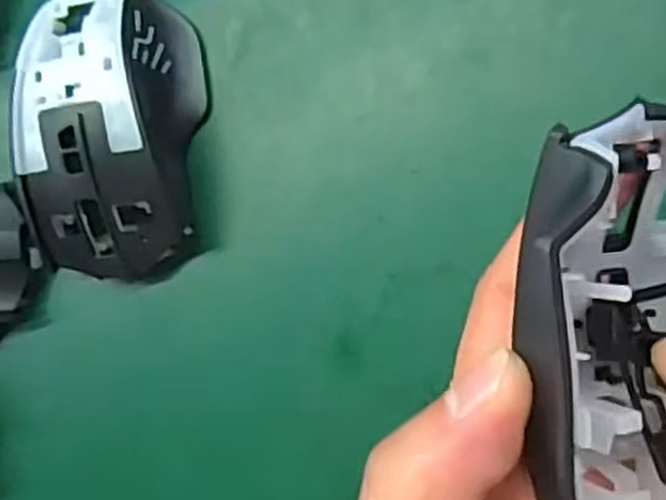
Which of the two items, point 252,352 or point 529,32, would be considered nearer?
point 529,32

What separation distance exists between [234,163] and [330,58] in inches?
2.24

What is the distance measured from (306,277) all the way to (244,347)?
3.8 centimetres

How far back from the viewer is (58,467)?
1.185ft

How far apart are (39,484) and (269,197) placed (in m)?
0.15

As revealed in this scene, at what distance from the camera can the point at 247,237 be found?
34.1cm

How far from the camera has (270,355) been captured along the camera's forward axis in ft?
1.11

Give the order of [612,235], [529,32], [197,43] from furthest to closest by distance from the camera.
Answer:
1. [197,43]
2. [529,32]
3. [612,235]

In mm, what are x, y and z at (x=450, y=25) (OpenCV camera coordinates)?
(44, -84, 311)

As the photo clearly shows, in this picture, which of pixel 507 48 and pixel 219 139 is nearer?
pixel 507 48

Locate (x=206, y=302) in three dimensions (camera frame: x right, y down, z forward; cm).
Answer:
(-5.0, 2.1, 34.4)

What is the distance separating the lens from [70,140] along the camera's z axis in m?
0.31

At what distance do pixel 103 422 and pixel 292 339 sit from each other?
0.09m

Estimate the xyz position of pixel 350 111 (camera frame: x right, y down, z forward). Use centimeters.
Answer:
(0.7, -5.3, 32.5)

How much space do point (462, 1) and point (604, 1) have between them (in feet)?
0.17

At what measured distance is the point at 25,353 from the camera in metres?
0.36

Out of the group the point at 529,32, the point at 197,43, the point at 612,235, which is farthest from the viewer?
the point at 197,43

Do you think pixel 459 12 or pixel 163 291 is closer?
pixel 459 12

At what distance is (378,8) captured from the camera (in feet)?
1.05

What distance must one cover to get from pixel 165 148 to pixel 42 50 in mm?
59

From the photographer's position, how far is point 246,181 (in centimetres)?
34.0

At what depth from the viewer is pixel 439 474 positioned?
153mm

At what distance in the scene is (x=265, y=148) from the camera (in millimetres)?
336
